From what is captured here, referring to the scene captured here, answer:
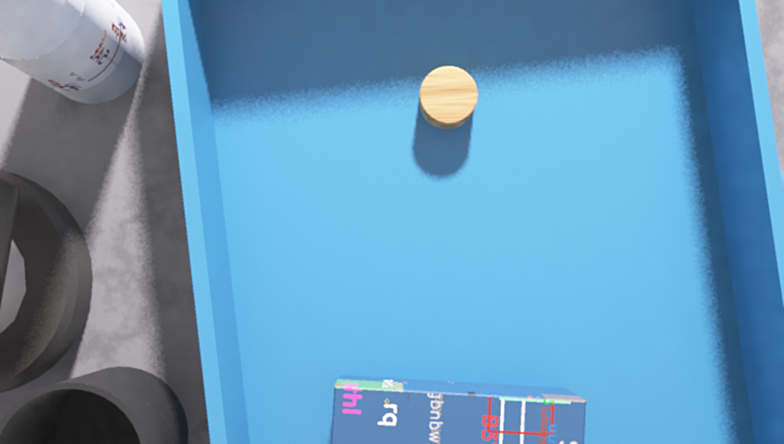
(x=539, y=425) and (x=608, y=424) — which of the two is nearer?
(x=539, y=425)

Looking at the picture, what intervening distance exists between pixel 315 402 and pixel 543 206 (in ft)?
0.563

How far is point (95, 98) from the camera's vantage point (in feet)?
1.878

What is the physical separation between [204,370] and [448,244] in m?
0.159

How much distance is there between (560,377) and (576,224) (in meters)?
0.088

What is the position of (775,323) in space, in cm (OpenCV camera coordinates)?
(19.7, 5.2, 51.8)

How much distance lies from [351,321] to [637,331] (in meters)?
0.163

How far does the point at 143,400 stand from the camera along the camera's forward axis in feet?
1.687

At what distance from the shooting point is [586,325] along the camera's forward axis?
575 mm

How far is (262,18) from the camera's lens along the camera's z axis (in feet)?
1.920

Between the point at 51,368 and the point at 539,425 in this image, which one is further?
the point at 51,368

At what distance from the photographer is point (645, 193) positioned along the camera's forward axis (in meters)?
0.579

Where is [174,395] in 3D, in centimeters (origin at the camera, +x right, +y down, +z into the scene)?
(-12.3, 9.8, 57.1)

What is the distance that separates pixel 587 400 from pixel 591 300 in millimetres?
57

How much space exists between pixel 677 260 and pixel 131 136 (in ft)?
1.058

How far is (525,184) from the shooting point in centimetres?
57.9

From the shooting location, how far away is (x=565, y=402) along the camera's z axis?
510 mm

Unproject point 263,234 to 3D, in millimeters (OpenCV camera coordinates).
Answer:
(-73, 7, 578)

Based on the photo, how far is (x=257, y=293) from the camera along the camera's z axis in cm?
57.6

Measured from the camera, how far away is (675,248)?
0.577 metres
